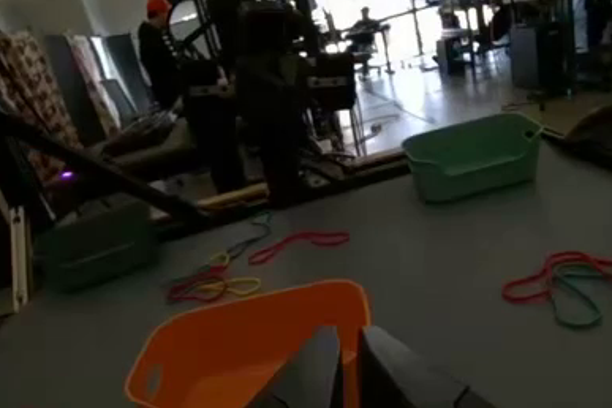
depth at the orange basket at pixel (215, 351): 393 mm
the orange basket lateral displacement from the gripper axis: Left by 79 mm
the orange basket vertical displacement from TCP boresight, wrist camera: Down by 148 mm
